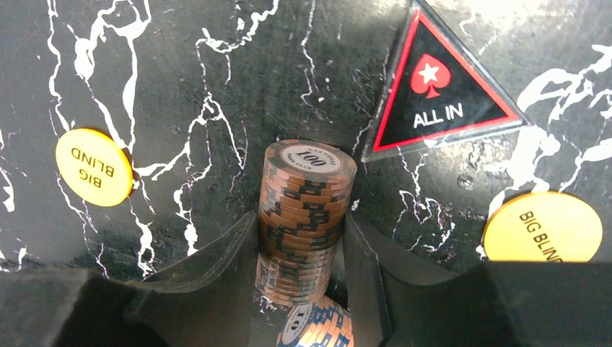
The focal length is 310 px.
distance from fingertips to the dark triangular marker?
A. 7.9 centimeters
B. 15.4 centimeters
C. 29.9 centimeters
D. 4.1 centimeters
A.
